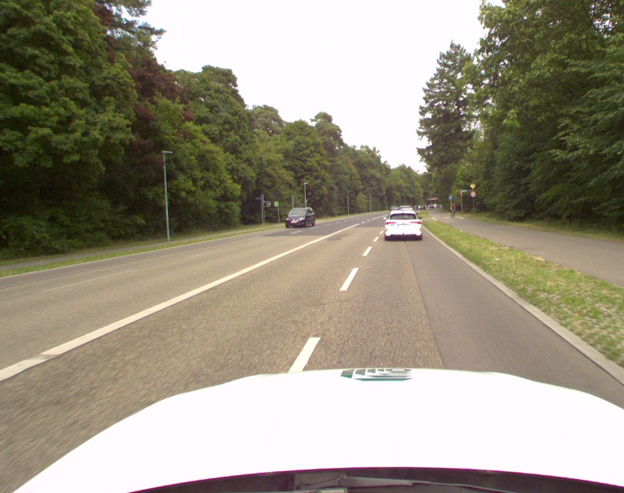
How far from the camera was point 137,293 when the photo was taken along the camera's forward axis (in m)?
8.78

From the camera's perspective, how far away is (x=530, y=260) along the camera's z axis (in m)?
10.5

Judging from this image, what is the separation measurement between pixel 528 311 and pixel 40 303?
8.07 meters

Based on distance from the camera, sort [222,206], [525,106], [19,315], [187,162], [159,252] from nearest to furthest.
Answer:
[19,315], [159,252], [525,106], [187,162], [222,206]

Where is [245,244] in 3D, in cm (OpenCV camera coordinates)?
(-287, -15, 2043)

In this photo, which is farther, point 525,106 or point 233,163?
point 233,163

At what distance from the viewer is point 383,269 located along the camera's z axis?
1065cm

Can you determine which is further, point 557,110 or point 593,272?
point 557,110

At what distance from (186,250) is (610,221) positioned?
1843cm

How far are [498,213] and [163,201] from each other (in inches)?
1114

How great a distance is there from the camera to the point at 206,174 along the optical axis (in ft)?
120

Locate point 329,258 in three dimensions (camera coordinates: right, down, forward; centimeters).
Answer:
(62, 34, 1325)

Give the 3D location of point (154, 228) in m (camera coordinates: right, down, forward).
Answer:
(-10.28, -1.31, 30.60)

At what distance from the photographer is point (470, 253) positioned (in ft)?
43.0

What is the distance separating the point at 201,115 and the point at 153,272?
32.5 metres

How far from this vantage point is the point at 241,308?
22.9 ft

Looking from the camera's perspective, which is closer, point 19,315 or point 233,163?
point 19,315

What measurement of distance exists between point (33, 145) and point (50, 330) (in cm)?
1403

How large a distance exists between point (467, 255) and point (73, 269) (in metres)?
11.4

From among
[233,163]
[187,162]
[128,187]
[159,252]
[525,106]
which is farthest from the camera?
[233,163]

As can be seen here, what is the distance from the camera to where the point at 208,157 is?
35.4 meters

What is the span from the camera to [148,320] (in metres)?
6.55

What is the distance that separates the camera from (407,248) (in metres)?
15.5
